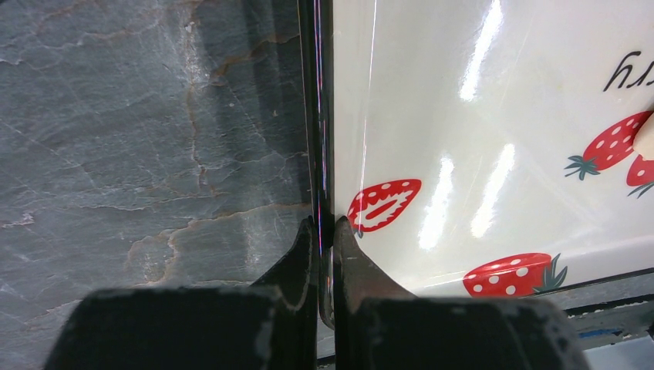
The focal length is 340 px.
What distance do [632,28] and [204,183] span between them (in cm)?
17.1

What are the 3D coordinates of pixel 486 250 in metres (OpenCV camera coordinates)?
(0.095, 0.039, 0.206)

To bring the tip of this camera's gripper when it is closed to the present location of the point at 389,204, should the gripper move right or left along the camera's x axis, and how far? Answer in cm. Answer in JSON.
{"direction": "right", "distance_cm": 2.9}

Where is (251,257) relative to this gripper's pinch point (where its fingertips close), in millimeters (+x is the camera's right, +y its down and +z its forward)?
(-40, 18, 21)

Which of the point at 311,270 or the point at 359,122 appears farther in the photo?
the point at 359,122

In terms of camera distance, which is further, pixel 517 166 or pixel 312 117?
pixel 517 166

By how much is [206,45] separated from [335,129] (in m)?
0.051

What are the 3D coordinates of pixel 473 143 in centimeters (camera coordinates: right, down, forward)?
(6.1, -1.9, 14.5)

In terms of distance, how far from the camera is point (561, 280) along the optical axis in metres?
0.256

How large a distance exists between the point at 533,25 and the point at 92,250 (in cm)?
19.6

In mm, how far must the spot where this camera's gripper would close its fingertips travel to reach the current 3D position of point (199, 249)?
63

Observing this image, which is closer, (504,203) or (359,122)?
(359,122)

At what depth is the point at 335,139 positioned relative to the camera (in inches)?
5.06

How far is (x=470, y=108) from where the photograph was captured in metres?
0.132

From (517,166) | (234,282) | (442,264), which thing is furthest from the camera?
(442,264)

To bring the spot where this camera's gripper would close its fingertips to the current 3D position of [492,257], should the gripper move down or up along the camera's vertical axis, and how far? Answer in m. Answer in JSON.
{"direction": "down", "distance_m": 0.027}

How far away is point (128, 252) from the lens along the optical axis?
0.151 meters

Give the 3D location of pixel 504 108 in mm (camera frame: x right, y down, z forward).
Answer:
(70, -32, 136)

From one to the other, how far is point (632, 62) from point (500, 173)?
0.213ft

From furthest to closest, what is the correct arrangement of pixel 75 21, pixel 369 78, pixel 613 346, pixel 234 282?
1. pixel 613 346
2. pixel 234 282
3. pixel 369 78
4. pixel 75 21

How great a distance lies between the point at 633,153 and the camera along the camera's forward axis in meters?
0.171

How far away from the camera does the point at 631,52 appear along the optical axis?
129 mm

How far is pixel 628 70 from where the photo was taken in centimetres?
13.4

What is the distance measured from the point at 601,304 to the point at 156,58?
0.423 metres

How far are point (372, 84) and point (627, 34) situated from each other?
0.098m

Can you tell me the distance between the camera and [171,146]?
0.119 meters

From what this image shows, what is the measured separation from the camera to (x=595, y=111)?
14.7cm
